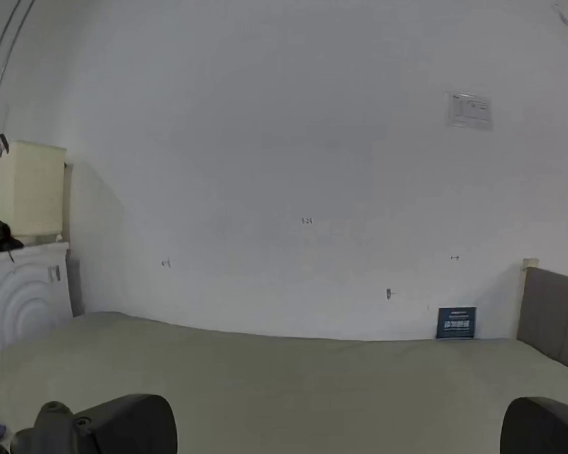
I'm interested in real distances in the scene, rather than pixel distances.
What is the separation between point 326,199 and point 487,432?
0.939 metres

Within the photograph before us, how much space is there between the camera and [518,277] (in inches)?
37.57

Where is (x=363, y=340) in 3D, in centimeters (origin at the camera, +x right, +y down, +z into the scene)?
(31.5, 46.2, 108.9)

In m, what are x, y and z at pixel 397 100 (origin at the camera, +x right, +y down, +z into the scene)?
(0.440, -0.530, 1.064)

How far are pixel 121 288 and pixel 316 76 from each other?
1.322m

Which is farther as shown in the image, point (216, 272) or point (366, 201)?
point (216, 272)

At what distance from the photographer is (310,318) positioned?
3.720 feet

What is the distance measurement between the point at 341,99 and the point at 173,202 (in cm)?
83.2

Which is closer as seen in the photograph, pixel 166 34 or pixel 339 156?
pixel 339 156

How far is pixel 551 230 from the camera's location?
916 mm

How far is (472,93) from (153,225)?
152.3 centimetres

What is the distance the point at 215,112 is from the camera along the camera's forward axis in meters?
1.219

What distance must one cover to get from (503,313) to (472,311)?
0.527ft

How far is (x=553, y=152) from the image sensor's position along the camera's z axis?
35.78 inches

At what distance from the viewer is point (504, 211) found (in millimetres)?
973

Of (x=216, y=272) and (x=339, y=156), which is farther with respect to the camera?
(x=216, y=272)

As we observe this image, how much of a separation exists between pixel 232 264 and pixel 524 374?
114.0cm

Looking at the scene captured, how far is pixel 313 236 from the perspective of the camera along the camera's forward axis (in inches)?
44.64

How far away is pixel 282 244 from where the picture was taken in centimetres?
115.8

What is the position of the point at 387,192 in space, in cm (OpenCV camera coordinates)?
(39.8, -14.0, 107.7)

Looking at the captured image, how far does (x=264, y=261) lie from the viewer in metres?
1.171
